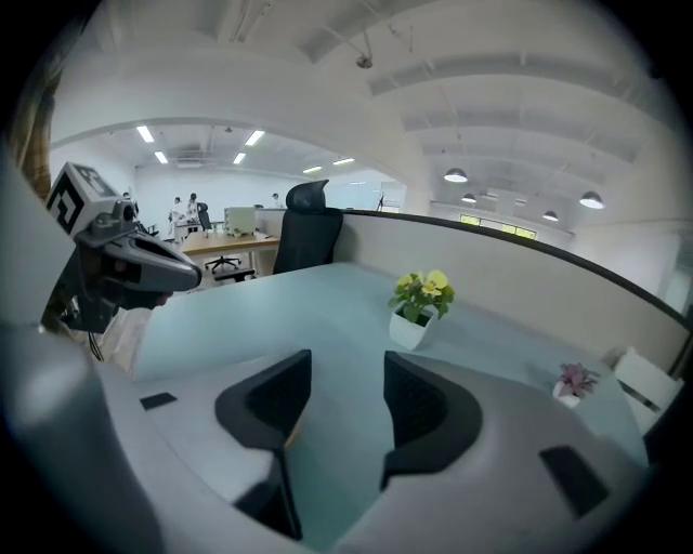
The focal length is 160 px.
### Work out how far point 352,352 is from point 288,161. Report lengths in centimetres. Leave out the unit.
584.9

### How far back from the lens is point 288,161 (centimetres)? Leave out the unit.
442.5

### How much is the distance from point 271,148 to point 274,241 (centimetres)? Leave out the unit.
452.0

